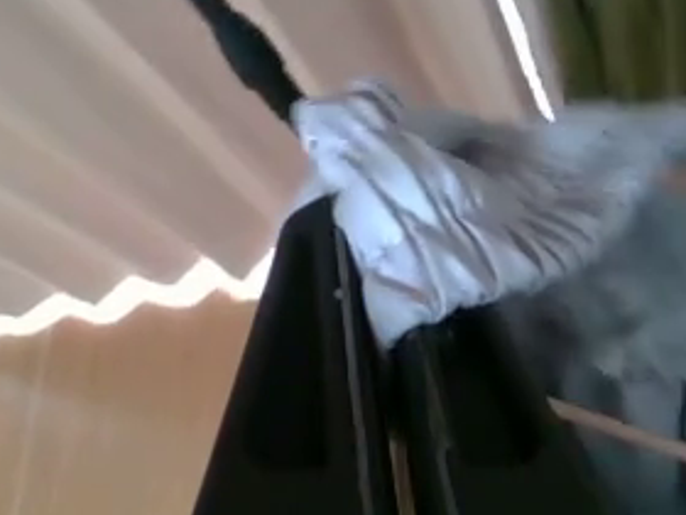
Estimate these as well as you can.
Q1. Tell me the depth offset from point (x=30, y=136) to point (x=94, y=332).
A1. Roughly 0.64 metres farther from the camera.

Q2. How distant is point (x=226, y=138) from point (x=94, y=332)?
A2. My estimate is 0.81 metres.

Q3. What's farther from the viewpoint: point (x=226, y=138) or point (x=72, y=273)?
A3. That's point (x=72, y=273).

Q4. the depth at point (x=211, y=403)?
A4. Approximately 1.49 metres.

Q5. Point (x=128, y=491) is how far from the camera?
A5. About 1.50 metres.

